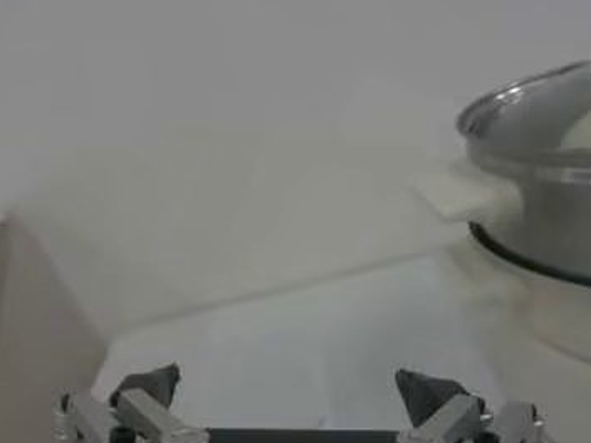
I'm trying to figure out if the spot at 343,96 or the spot at 313,366 is closer to the camera. Which?
Answer:
spot at 313,366
I'm trying to figure out if the spot at 44,341 or the spot at 422,2 is closer to the camera. Which?
Answer:
spot at 422,2
I'm trying to figure out if the spot at 37,29 or the spot at 54,274 is closer to the camera. Which?
Answer:
spot at 37,29
